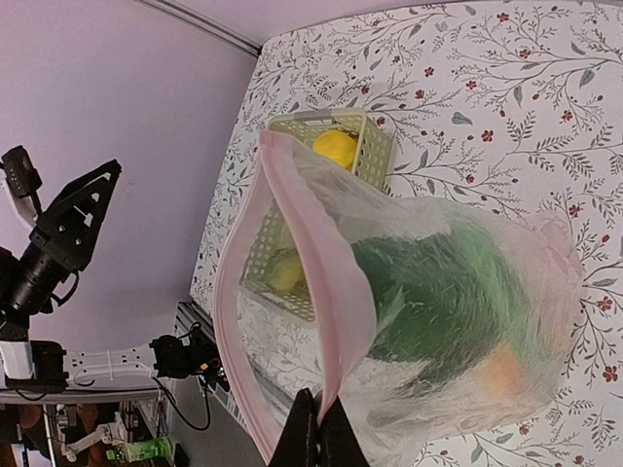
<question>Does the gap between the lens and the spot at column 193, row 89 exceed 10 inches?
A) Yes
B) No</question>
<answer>A</answer>
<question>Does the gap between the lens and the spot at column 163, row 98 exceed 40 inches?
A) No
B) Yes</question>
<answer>A</answer>
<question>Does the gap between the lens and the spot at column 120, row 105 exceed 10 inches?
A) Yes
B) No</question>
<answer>A</answer>
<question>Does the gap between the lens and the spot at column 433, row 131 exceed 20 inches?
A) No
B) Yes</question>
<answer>A</answer>
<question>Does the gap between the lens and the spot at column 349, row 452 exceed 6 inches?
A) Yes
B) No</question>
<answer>B</answer>
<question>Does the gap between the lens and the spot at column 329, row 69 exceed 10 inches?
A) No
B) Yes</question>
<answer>B</answer>
